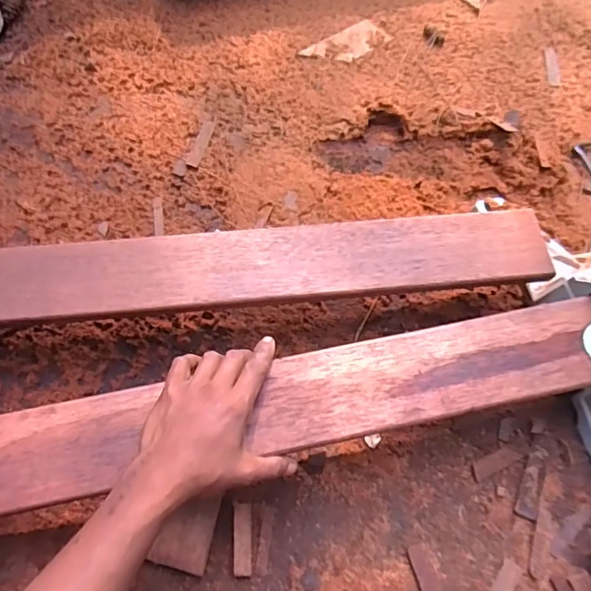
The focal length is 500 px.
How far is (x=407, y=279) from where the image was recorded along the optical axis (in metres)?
0.563

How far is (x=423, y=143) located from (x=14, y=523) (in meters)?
0.698

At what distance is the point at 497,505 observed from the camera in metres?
0.559

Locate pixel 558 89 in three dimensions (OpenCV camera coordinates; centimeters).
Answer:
(40.1, -31.7, 80.7)

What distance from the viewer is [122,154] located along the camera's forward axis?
684 mm

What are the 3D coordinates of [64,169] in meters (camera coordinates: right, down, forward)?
(-0.321, -0.175, 0.672)

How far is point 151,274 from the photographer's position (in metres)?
0.532

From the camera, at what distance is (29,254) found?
0.525 meters

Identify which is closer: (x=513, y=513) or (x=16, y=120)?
(x=513, y=513)

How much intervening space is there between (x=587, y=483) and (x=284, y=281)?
0.390 metres

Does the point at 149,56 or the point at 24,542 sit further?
the point at 149,56

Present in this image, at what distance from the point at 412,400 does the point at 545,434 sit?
0.193m

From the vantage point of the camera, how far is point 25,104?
70.3 centimetres

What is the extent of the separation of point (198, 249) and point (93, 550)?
307mm

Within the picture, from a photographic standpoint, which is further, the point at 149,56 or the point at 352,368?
the point at 149,56

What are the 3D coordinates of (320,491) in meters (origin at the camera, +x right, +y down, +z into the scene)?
(0.025, 0.210, 0.543)

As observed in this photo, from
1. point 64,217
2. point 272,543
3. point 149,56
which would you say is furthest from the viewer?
point 149,56

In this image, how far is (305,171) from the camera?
69.5 cm

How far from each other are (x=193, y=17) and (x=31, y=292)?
1.761 feet

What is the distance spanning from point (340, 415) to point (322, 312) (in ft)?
0.554

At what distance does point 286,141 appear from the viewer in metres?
0.716

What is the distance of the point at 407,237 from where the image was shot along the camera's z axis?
0.580 metres

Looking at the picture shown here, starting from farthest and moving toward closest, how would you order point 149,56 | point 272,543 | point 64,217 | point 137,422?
1. point 149,56
2. point 64,217
3. point 272,543
4. point 137,422
